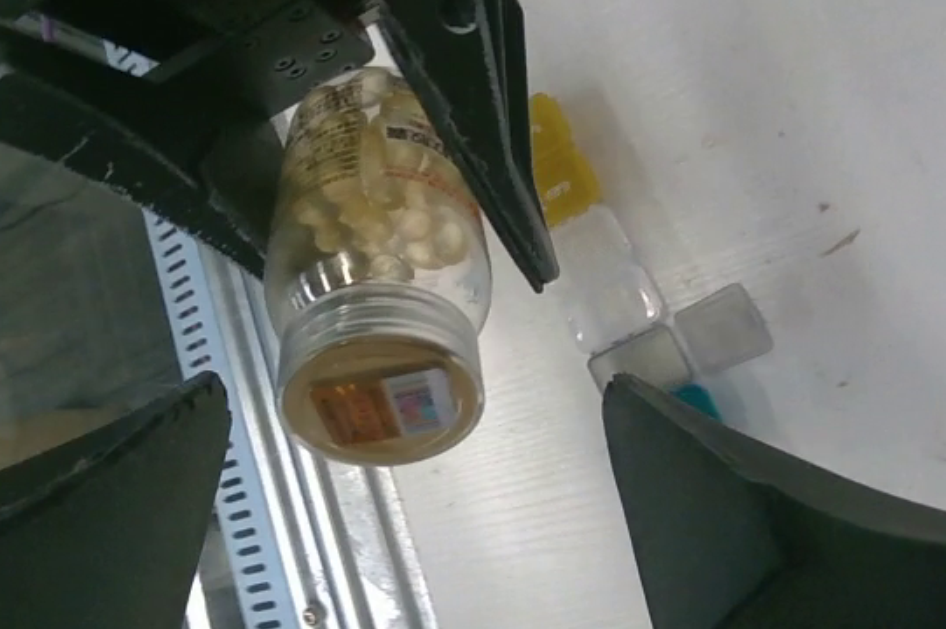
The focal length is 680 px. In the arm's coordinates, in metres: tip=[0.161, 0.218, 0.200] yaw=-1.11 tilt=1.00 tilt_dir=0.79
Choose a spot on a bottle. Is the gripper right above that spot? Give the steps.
Bottle: at (376, 252)
Going straight down, the gripper lands at: (417, 385)
Error right in the picture ≈ 0.000 m
Error up in the picture ≈ 0.028 m
Picture right, in the arm's axes = (cos(yaw), sin(yaw)) = (cos(-1.11), sin(-1.11)) = (0.445, -0.896)
Picture up, in the arm's axes = (-sin(yaw), cos(yaw)) = (0.896, 0.445)
Move = error right · picture right + error up · picture up = 0.000 · (0.445, -0.896) + 0.028 · (0.896, 0.445) = (0.025, 0.012) m
New position = tip + move = (0.161, 0.218) + (0.025, 0.012) = (0.186, 0.230) m
Length of the move = √(0.025² + 0.012²) = 0.028 m
Lined up (within 0.02 m)? 0.028 ≥ 0.02, so no
